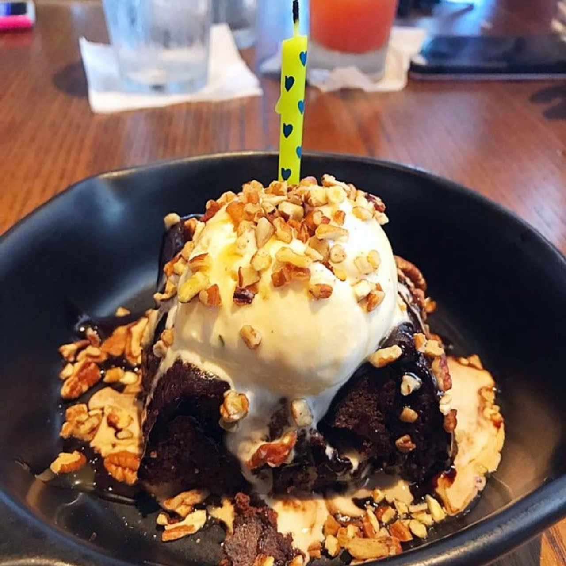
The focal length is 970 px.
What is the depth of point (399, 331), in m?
0.31
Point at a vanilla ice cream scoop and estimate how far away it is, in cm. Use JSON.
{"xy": [284, 296], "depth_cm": 29.1}
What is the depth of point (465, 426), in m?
0.34
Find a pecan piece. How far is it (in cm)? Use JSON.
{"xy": [273, 452], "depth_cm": 29.9}
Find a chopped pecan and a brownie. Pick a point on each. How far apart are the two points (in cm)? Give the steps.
Chopped pecan: at (371, 548), depth ≈ 29.7 cm
Brownie: at (342, 426), depth ≈ 31.0 cm
Difference in the image plane ≈ 3.6 cm
Depth difference = 31.0 - 29.7 = 1.3 cm
Total distance = sqrt(difference in the image plane^2 + depth difference^2) = sqrt(3.6^2 + 1.3^2) = 3.8 cm
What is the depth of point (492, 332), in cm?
36.7
